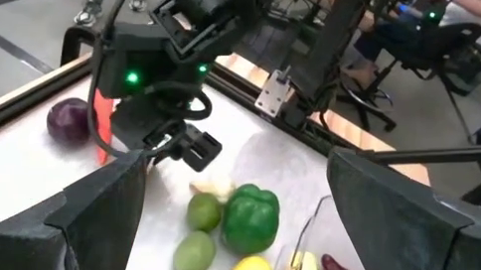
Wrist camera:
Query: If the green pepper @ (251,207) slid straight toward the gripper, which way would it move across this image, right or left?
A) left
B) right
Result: A
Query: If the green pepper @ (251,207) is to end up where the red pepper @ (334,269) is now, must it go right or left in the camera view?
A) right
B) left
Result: A
